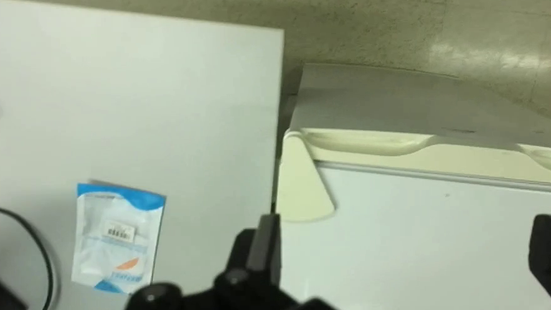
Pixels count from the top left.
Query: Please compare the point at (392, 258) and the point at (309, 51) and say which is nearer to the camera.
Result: point at (392, 258)
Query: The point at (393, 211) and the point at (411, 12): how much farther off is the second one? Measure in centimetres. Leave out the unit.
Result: 72.4
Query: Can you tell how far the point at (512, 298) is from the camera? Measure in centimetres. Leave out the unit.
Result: 56.8
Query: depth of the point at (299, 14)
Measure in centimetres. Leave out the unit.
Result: 131.7
